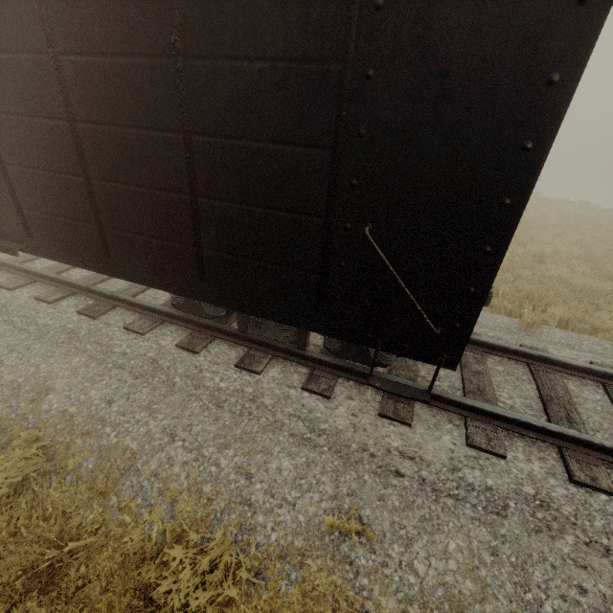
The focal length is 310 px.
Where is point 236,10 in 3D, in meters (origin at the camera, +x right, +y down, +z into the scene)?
(-0.48, -2.02, 2.09)

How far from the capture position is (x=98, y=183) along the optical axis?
321cm

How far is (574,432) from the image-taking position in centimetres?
340

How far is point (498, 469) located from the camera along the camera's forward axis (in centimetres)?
320

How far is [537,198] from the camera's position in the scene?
1975 centimetres

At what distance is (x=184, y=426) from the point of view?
3.53m

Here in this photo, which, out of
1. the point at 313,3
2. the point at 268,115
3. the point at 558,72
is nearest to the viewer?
the point at 558,72

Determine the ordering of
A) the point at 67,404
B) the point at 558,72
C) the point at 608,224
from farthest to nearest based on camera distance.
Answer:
1. the point at 608,224
2. the point at 67,404
3. the point at 558,72

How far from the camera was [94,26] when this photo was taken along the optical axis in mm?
2475

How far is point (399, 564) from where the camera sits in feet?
8.44

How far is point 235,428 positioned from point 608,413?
4.80 m

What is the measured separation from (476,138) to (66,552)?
4.45 metres

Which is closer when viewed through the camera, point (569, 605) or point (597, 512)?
point (569, 605)

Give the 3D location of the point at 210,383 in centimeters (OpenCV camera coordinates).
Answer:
(-126, 101, 400)

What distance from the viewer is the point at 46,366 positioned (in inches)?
164

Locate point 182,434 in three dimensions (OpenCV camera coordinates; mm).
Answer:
(-1393, 1437, 3443)

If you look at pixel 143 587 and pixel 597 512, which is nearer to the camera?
pixel 143 587

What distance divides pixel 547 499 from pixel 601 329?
593cm

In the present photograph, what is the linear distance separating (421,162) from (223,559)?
3.48m

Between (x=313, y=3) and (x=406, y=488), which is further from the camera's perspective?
(x=406, y=488)

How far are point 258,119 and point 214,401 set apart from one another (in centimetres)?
313

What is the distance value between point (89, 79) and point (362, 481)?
456 centimetres

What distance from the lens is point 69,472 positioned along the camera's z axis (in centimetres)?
321
